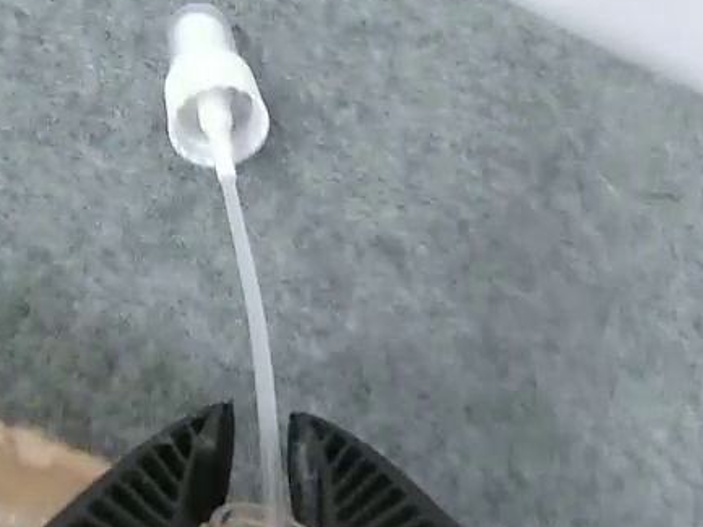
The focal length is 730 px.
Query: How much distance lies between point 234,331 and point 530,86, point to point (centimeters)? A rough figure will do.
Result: Around 13 cm, point to point.
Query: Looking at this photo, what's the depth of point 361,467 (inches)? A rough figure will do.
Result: 4 in, roughly.
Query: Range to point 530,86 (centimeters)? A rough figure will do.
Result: About 25 cm from the camera.
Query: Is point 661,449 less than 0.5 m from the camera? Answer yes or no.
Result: Yes
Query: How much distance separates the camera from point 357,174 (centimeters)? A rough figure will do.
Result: Somewhere near 22 cm.
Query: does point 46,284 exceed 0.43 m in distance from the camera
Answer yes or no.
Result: No
